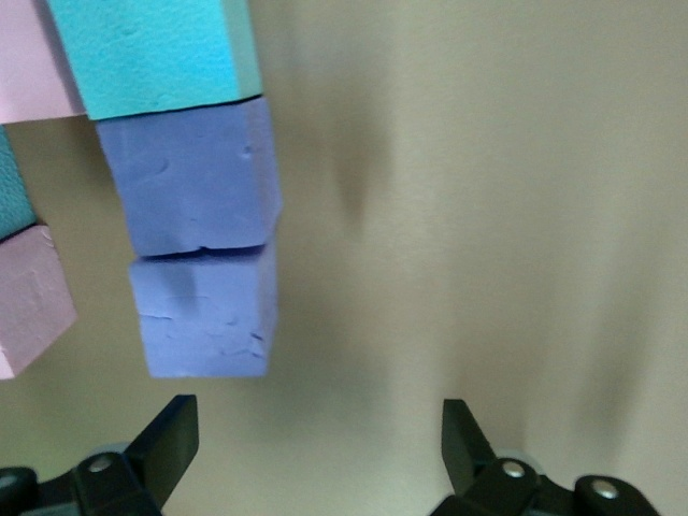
1. How far does the light blue block at pixel <144, 56> sit to either side of the jaws? No need to be exact. Tell me briefly.
Maybe 62 mm to the left.
2. if the hand moves 30 mm straight ahead, does it still fall short of the purple block at pixel <195, 171>
Answer yes or no.
No.
3. Would you say the purple block at pixel <195, 171> is left or right of the gripper? Tell me briefly.
Left.
